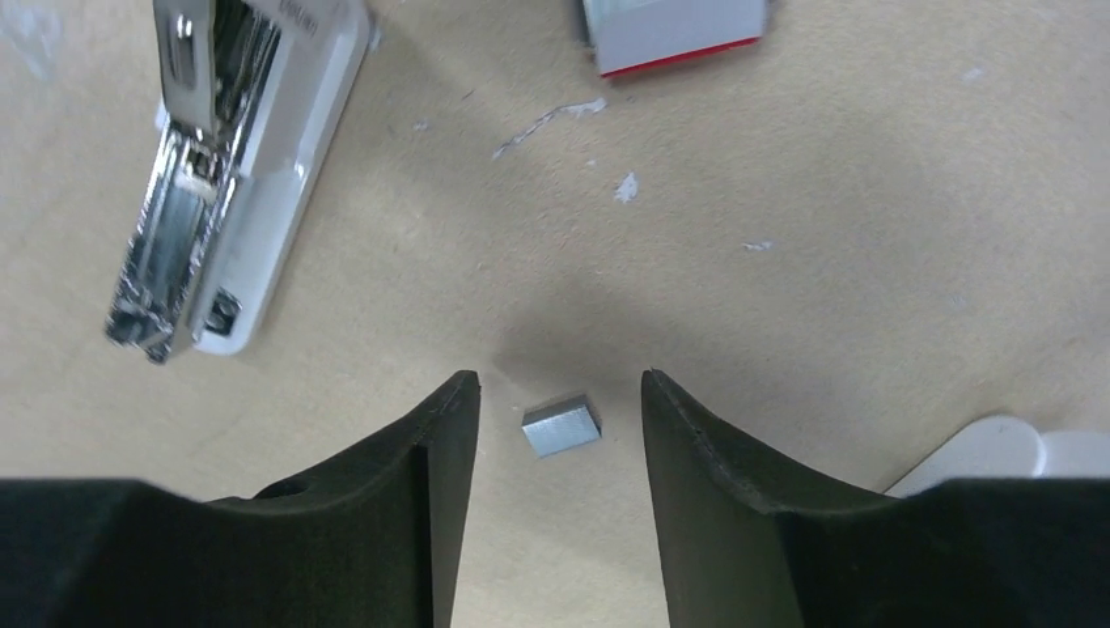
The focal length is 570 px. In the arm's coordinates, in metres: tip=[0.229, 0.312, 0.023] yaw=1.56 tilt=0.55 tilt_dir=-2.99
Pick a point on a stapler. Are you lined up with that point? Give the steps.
Stapler: pixel (259, 58)
Going straight down, the gripper lands at: (565, 359)
Offset right in the image: about -0.056 m
Offset up in the image: about 0.076 m
Image right, in the arm's axes = (cos(yaw), sin(yaw)) = (cos(1.56), sin(1.56)) = (0.011, 1.000)
Image up, in the arm's axes = (-sin(yaw), cos(yaw)) = (-1.000, 0.011)
Move = offset right * image right + offset up * image up = -0.056 * (0.011, 1.000) + 0.076 * (-1.000, 0.011) = (-0.077, -0.055) m
New position = tip + move = (0.229, 0.312) + (-0.077, -0.055) = (0.152, 0.257) m
Length of the move = sqrt((-0.077)^2 + (-0.055)^2) = 0.095 m
Lined up (within 0.02 m)? 0.095 >= 0.02, so no
